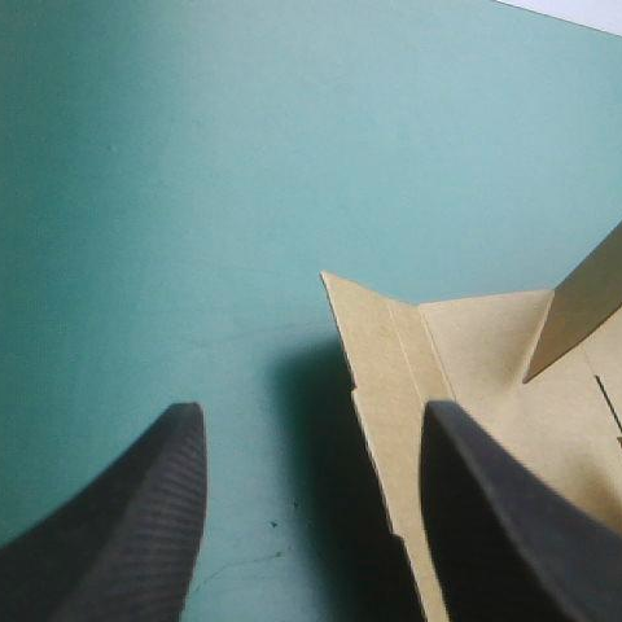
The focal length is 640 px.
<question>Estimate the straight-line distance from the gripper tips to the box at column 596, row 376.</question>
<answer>29 centimeters</answer>
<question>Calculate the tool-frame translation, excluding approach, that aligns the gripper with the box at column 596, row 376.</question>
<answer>16 centimeters right and 11 centimeters down</answer>
